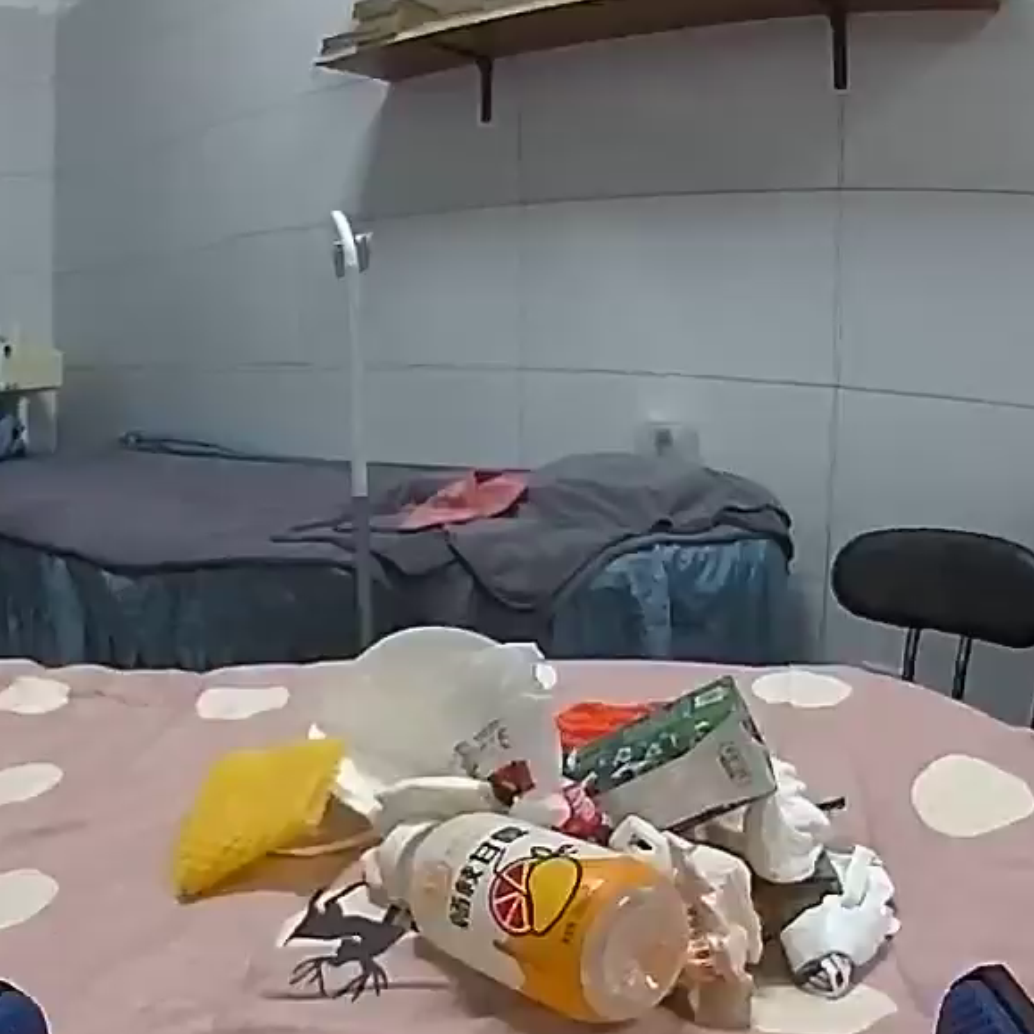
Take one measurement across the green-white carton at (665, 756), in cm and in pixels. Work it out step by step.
Physical size ~ 5.4 cm
Edge pixels: (646, 713), (696, 825)
Size in pixels = sqrt((696 - 646)**2 + (825 - 713)**2) = 123 px
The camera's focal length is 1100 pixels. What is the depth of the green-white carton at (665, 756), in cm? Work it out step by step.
Distance from the camera = focal length * physical size / size in pixels = 1100 * 5.4 / 123 = 48.3 cm
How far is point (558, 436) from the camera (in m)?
1.873
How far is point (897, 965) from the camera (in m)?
0.453
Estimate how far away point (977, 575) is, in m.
1.254
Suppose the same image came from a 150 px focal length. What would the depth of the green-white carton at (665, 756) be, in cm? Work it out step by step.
Distance from the camera = focal length * physical size / size in pixels = 150 * 5.4 / 123 = 6.6 cm
